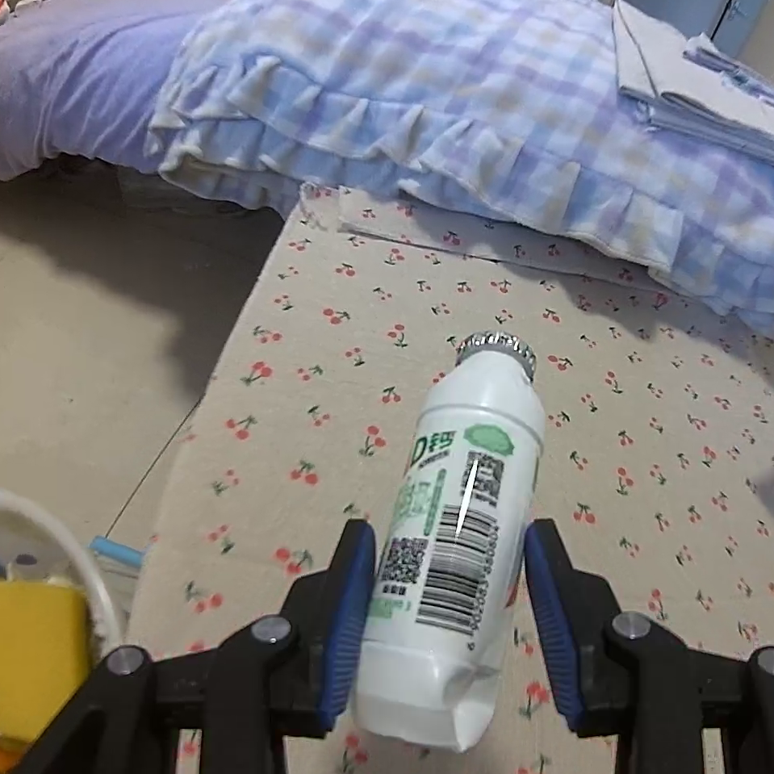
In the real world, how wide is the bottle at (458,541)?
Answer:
3.0 cm
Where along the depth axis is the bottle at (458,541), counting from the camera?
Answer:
9.8 cm
